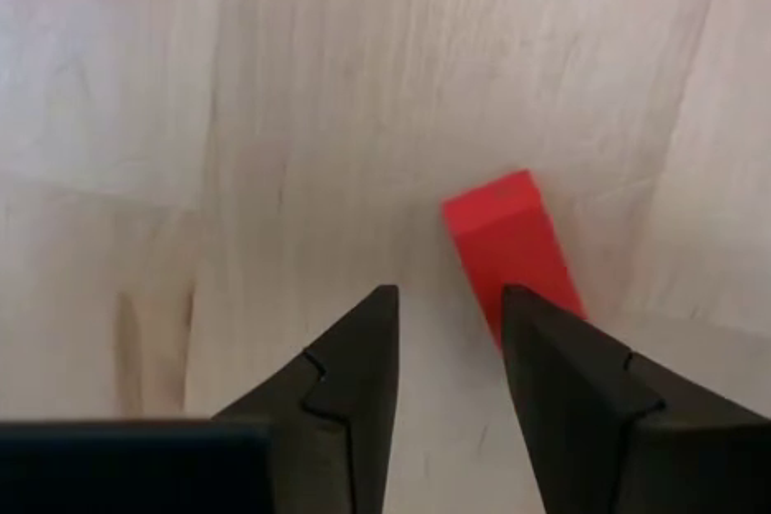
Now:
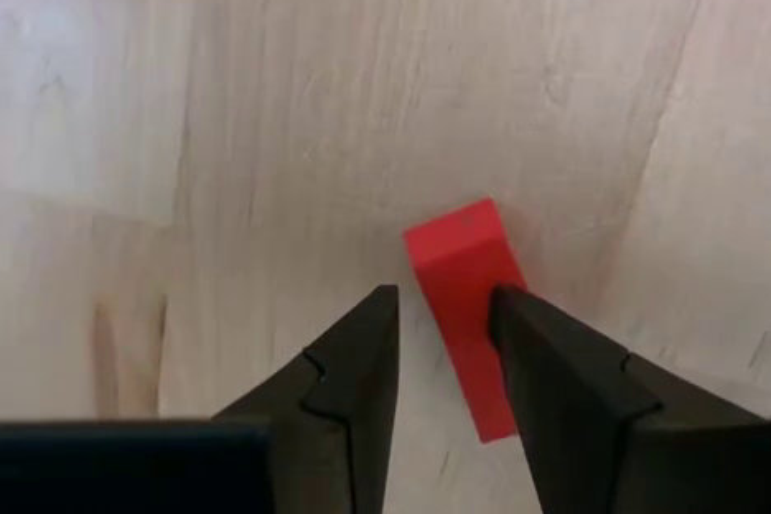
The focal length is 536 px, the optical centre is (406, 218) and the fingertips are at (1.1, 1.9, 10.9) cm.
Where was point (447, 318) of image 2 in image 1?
[484, 289]
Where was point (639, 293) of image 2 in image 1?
[669, 256]
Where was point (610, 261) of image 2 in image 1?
[640, 224]
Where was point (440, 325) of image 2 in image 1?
[478, 296]
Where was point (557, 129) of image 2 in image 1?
[587, 95]
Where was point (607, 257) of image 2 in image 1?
[637, 221]
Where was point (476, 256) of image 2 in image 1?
[513, 226]
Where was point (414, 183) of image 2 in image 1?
[449, 154]
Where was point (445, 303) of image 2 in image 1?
[483, 274]
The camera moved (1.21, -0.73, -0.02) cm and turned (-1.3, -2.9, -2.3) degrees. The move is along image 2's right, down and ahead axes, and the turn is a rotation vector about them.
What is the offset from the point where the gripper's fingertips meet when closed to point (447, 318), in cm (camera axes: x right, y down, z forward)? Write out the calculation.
Same point in image 1: (484, 289)
Lens distortion: small
With the camera's turn undone = (484, 289) rotated by (1.3, 2.9, 2.3) degrees = (509, 281)
Disparity in x = 509 - 447 = 62 px
Pixels from centre = 509 - 406 = 103 px
Depth = (focal length * move right - pixels from centre * move ahead) / disparity = (536 * 1.21 - 103 * (-0.02)) / 62 = (648.56 - (-2.06)) / 62 = 650.62 / 62 = 10.5 cm
Right of the camera = (x - centre x) * depth / focal length = (447 - 406) * 10.5 / 536 = 0.8 cm
Down from the camera = (y - centre y) * depth / focal length = (318 - 218) * 10.5 / 536 = 2.0 cm
Offset = (right, down, depth) - fingertips = (0.8, 2.0, 10.5) - (1.1, 1.9, 10.9) = (-0.3, 0.1, -0.4) cm
Between the fingers? yes
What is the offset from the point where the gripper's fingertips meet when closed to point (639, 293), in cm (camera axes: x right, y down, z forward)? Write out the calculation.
Same point in image 1: (669, 256)
Lens distortion: small
With the camera's turn undone = (669, 256) rotated by (1.3, 2.9, 2.3) degrees = (702, 256)
Disparity in x = 702 - 639 = 63 px
Pixels from centre = 702 - 406 = 296 px
Depth = (focal length * move right - pixels from centre * move ahead) / disparity = (536 * 1.21 - 296 * (-0.02)) / 63 = (648.56 - (-5.92)) / 63 = 654.48 / 63 = 10.4 cm
Right of the camera = (x - centre x) * depth / focal length = (639 - 406) * 10.4 / 536 = 4.5 cm
Down from the camera = (y - centre y) * depth / focal length = (293 - 218) * 10.4 / 536 = 1.5 cm
Offset = (right, down, depth) - fingertips = (4.5, 1.5, 10.4) - (1.1, 1.9, 10.9) = (3.4, -0.4, -0.5) cm
Between the fingers? maybe
